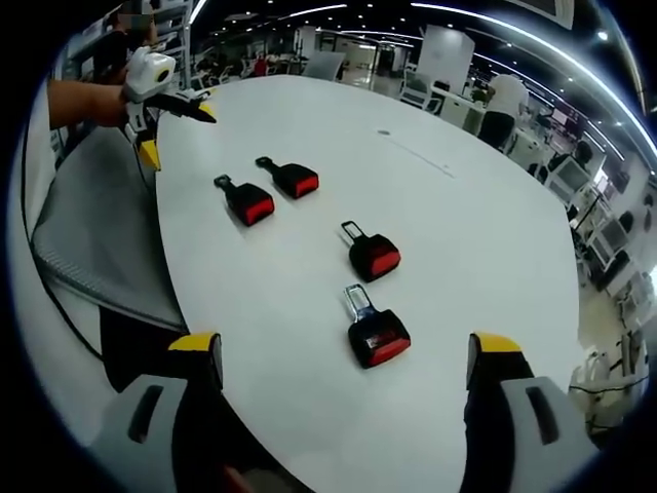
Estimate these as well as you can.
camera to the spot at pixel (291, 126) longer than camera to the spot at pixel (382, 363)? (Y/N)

Y

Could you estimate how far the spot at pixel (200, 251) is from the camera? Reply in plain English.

Estimated at 0.252 metres.

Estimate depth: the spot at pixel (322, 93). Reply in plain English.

About 0.851 metres.

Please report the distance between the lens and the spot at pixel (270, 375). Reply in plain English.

Its depth is about 0.171 metres.

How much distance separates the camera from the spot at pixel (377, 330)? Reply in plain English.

Looks like 0.195 metres.

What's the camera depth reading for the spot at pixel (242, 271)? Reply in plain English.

Maybe 0.242 metres.

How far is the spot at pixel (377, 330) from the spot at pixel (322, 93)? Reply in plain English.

About 1.041 metres.

